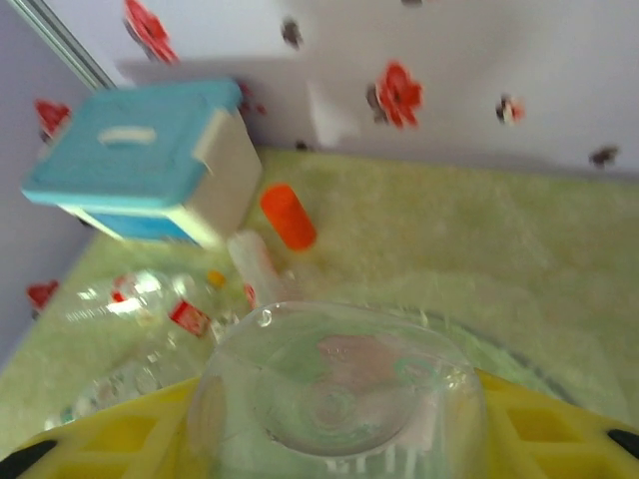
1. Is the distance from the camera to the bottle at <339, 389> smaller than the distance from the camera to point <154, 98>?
Yes.
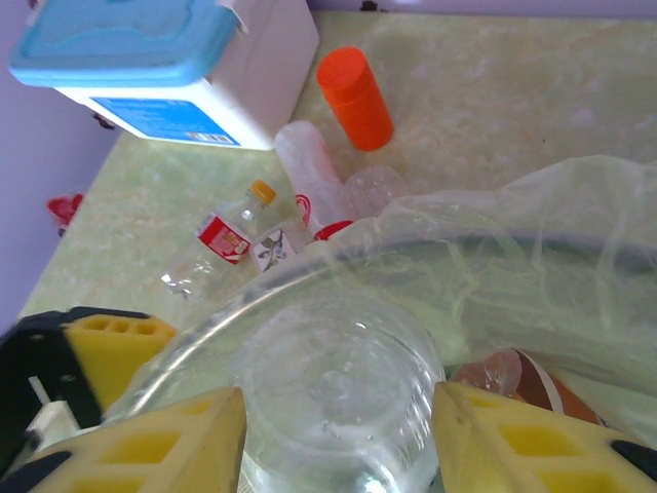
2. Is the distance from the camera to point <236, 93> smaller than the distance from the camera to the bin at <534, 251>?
No.
